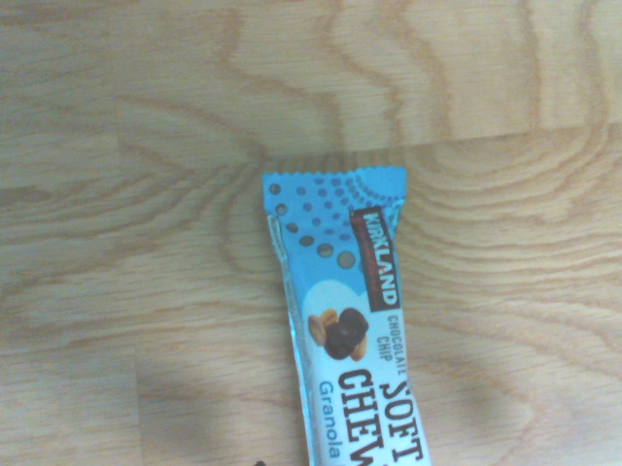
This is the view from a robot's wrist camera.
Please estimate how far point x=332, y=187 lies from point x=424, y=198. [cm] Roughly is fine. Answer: about 3 cm
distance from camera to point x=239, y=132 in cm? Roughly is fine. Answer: about 18 cm
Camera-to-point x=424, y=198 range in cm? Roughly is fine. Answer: about 18 cm
